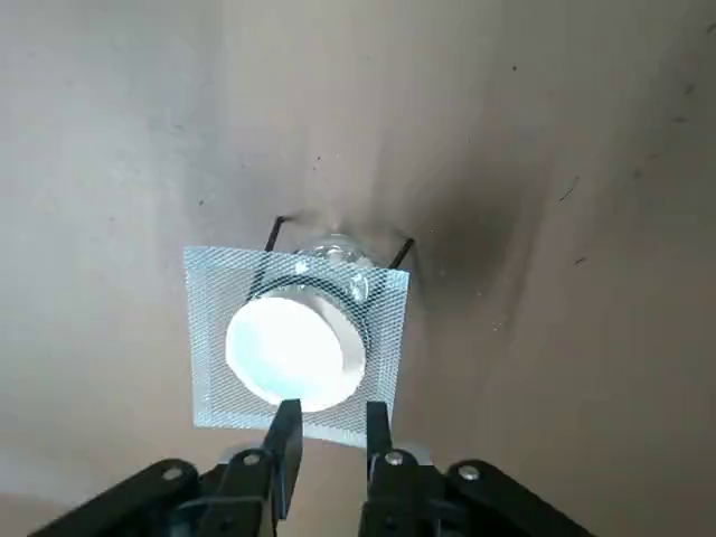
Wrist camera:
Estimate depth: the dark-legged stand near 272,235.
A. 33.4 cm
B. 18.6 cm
A
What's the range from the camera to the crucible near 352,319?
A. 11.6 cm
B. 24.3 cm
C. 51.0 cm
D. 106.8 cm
B
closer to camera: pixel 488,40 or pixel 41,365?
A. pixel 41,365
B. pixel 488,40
B
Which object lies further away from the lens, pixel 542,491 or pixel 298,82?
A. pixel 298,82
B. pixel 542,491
B
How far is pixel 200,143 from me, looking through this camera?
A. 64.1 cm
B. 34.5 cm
B
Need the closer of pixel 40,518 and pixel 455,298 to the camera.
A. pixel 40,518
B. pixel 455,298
B
